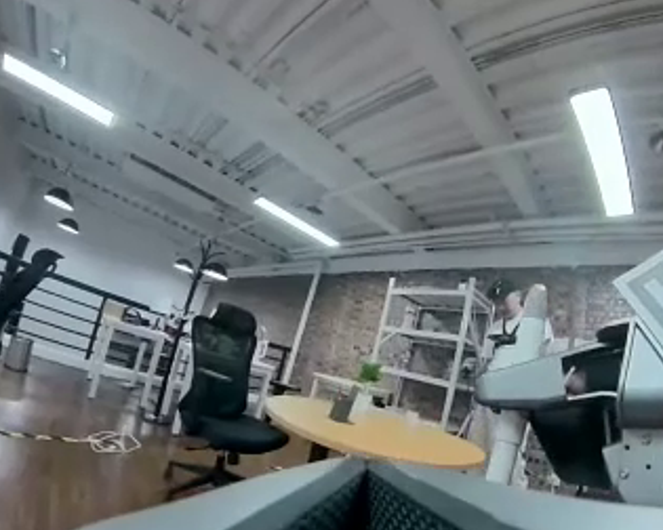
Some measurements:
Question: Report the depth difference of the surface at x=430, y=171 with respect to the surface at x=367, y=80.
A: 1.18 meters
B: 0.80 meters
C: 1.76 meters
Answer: A

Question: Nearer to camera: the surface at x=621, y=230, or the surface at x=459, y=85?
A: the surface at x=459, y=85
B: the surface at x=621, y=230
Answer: A

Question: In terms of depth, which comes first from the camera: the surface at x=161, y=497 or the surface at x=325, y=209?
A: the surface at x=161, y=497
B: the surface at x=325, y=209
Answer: A

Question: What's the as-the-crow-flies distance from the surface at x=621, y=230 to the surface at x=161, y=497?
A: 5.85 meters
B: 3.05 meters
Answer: A

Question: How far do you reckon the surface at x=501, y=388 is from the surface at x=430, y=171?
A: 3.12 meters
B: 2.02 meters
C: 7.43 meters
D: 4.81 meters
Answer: D

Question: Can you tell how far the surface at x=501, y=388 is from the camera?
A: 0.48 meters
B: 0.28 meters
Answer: B

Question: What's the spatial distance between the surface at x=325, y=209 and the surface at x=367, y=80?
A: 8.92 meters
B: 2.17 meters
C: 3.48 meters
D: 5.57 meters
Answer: C

